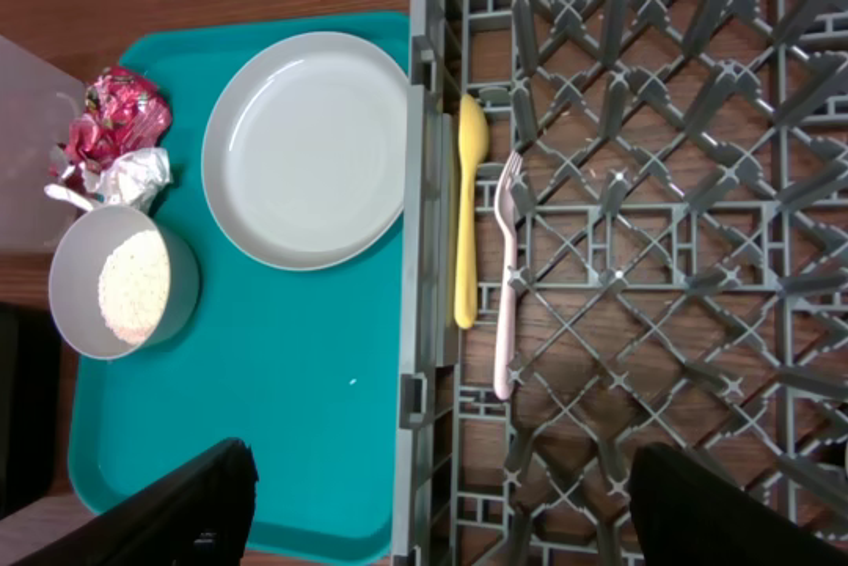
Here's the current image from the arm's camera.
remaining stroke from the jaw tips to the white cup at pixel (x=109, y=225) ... 12.8 in.
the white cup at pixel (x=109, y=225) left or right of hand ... Left.
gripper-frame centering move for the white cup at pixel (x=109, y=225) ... 10.9 in left, 2.4 in down.
